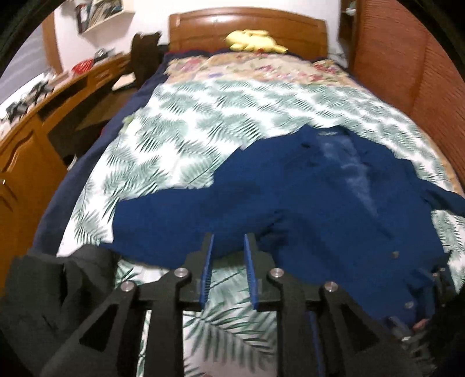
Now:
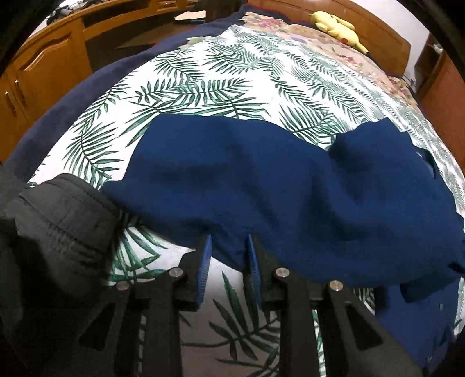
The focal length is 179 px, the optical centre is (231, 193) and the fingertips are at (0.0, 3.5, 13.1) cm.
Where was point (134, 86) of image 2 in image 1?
[98, 182]
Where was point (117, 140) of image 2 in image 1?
[101, 220]
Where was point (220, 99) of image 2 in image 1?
[147, 177]
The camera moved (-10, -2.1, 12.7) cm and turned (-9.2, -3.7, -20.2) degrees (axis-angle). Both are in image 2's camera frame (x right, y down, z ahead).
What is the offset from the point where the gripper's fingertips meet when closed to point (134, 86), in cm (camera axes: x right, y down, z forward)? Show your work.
Match in image 1: (98, 182)
Lens distortion: too large to triangulate
Depth ≈ 19.5 cm
Right of the camera ≈ -13.8 cm
Down from the camera ≈ -15.3 cm
Offset = (right, down, depth) − fingertips = (-13.8, -15.3, 19.5) − (0.0, 3.5, 13.1) = (-13.8, -18.8, 6.4) cm
Between the fingers? no
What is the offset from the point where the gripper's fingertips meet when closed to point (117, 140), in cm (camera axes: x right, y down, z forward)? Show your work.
Match in image 1: (101, 220)
Lens distortion: too large to triangulate
Depth ≈ 14.6 cm
Right of the camera ≈ -11.2 cm
Down from the camera ≈ -5.3 cm
Offset = (right, down, depth) − fingertips = (-11.2, -5.3, 14.6) − (0.0, 3.5, 13.1) = (-11.2, -8.8, 1.5) cm
Between the fingers? no
